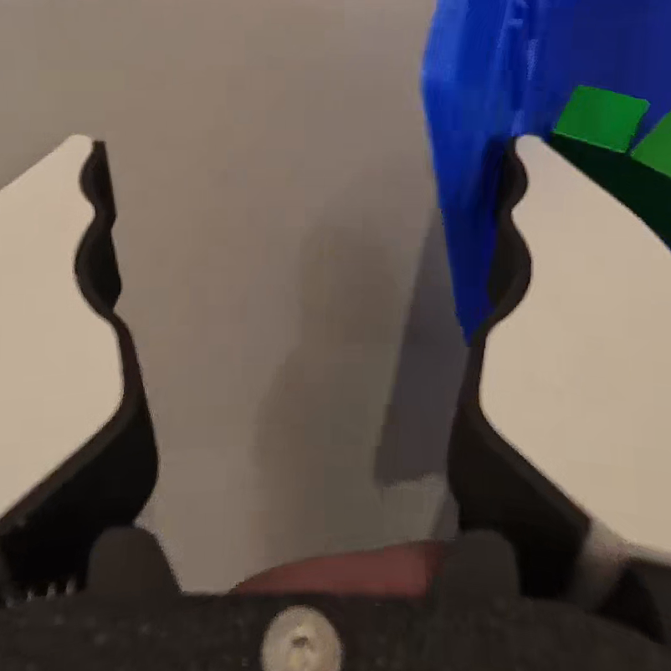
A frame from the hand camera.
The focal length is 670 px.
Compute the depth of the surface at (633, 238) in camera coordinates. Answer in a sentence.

Looking through the camera, the surface at (633, 238) is about 9.8cm away.

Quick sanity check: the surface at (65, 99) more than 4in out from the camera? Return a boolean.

True

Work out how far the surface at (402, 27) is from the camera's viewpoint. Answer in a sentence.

Seen from the camera, the surface at (402, 27) lies at a depth of 23.9cm.

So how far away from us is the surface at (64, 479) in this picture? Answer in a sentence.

Relative to the camera, the surface at (64, 479) sits at a depth of 6.8cm.

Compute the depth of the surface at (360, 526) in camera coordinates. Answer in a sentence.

The distance between the lens and the surface at (360, 526) is 17.4cm.

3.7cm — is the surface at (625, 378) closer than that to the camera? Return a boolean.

False

